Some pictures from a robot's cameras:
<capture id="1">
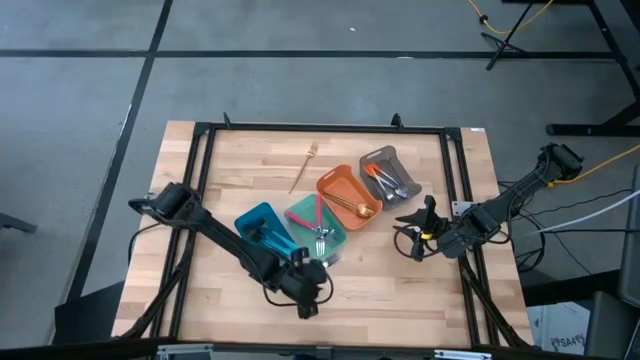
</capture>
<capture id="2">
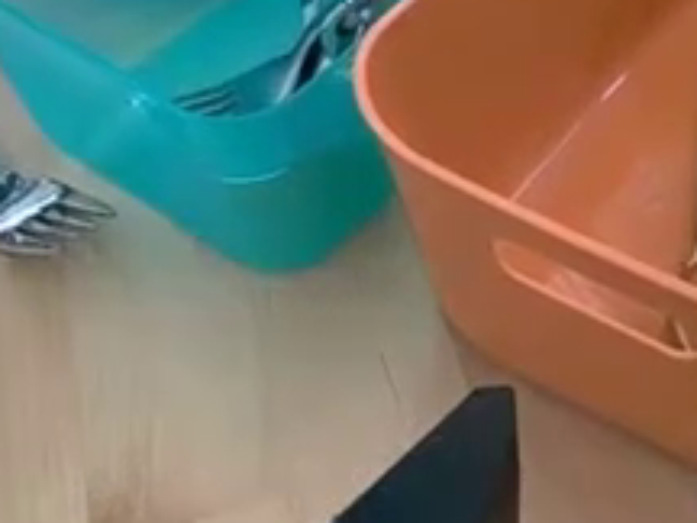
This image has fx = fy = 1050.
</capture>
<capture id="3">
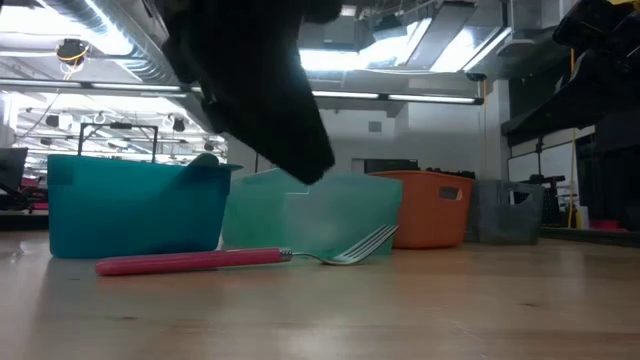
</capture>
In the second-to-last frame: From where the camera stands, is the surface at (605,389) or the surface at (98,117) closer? The surface at (605,389).
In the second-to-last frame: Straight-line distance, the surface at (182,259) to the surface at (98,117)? 4.5 cm.
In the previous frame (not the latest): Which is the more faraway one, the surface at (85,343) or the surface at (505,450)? The surface at (85,343).
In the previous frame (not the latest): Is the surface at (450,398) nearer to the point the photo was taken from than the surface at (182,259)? Yes.
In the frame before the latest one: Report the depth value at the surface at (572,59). 30.2 cm.
